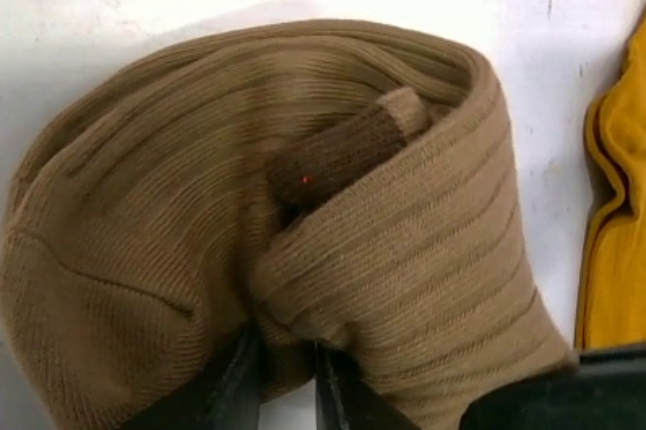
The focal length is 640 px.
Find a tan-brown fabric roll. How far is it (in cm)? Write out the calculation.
Position in the image: (148, 240)
Edges: (4, 231), (522, 235)
Size in the image = sqrt((522 - 4)^2 + (235 - 231)^2) = 518 px
Physical size: about 9.6 cm
Distance = focal length * physical size / size in the image = 640 * 9.6 / 518 = 11.9 cm
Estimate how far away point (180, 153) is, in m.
0.126
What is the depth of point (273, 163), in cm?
13.0
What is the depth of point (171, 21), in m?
0.136
